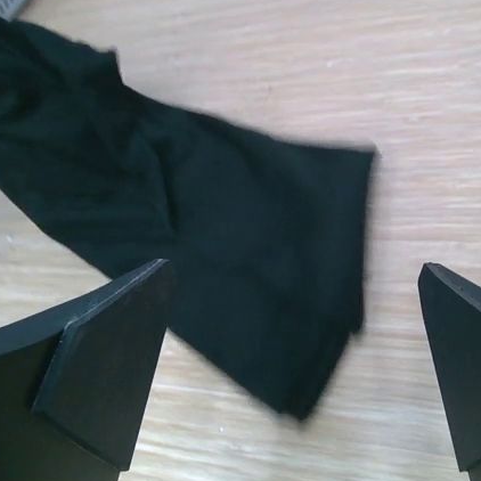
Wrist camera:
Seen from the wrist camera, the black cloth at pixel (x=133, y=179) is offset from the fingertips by 133 mm left.
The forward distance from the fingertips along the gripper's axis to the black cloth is 173 mm.
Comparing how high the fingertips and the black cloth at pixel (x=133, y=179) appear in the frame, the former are lower.
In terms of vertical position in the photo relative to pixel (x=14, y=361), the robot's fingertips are further up.
